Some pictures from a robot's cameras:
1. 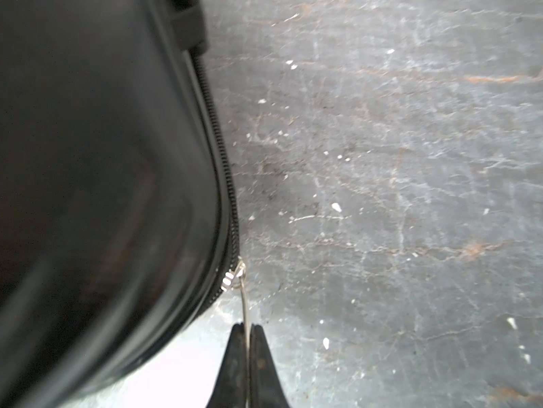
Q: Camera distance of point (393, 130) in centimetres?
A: 23.5 cm
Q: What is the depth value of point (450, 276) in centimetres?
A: 20.6 cm
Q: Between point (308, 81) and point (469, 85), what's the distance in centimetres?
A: 16.8 cm
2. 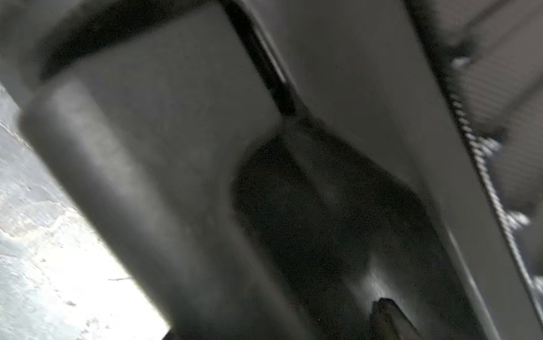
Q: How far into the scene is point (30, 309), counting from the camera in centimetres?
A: 24.7 cm
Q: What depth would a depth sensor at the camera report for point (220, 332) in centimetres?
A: 6.6 cm
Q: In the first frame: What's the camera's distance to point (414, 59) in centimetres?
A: 25.7 cm
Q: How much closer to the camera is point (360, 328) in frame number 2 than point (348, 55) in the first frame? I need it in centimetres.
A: 16.4 cm
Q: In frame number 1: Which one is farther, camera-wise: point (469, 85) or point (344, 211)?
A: point (469, 85)
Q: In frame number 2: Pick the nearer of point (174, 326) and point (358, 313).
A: point (174, 326)
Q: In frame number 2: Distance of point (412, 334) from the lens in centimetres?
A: 7.3 cm
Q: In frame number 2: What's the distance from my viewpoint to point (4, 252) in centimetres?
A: 23.8 cm
